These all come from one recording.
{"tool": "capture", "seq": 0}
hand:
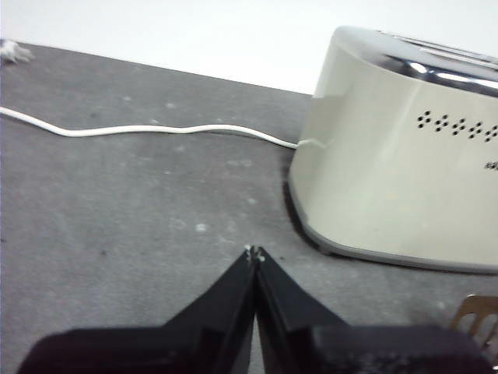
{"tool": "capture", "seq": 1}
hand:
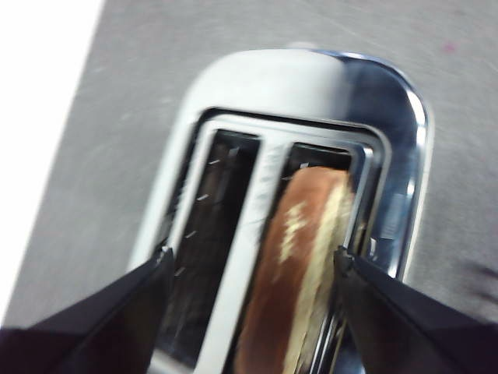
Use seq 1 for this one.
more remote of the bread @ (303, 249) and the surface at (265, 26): the surface at (265, 26)
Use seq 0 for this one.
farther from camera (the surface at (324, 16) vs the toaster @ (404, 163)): the surface at (324, 16)
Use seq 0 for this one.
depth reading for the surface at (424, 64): 22.7 centimeters
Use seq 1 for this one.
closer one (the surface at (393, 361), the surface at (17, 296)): the surface at (393, 361)
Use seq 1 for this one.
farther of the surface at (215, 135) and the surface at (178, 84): the surface at (178, 84)
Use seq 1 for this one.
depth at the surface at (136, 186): 48.4 centimeters
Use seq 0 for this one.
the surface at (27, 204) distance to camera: 31.1 centimeters
